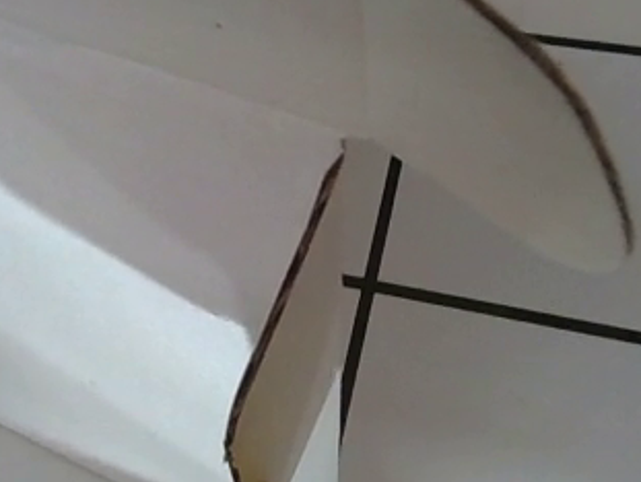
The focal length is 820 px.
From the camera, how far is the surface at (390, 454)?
Depth: 224mm.
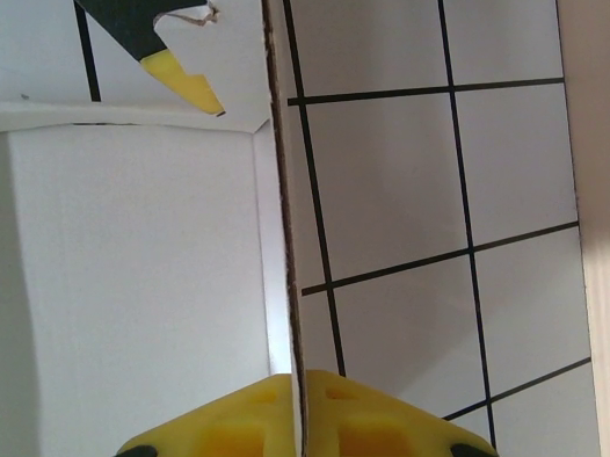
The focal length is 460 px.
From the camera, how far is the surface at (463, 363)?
Depth: 290mm.
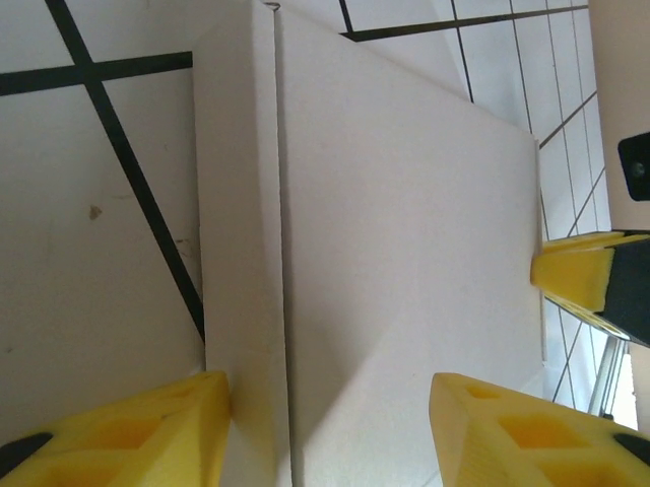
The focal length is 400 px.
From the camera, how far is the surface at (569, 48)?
Depth: 406mm.
